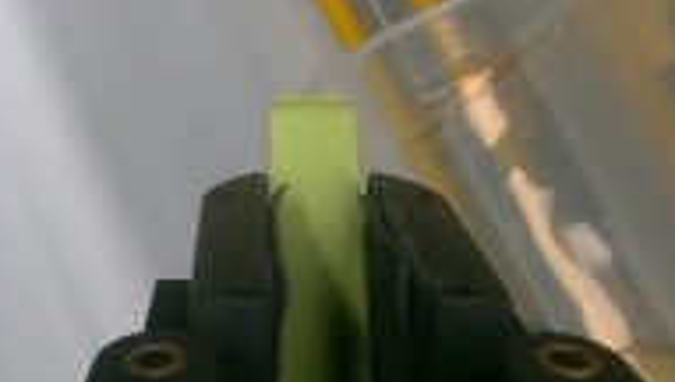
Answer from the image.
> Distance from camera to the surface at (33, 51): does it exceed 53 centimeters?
No.
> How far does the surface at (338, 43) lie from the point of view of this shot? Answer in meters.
0.445 meters.
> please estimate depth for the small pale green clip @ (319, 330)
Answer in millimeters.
96 millimeters.
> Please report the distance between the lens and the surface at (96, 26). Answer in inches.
16.6 inches.
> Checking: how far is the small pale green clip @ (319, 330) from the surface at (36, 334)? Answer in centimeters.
34.0 centimeters.
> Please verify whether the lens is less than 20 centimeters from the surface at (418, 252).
Yes.
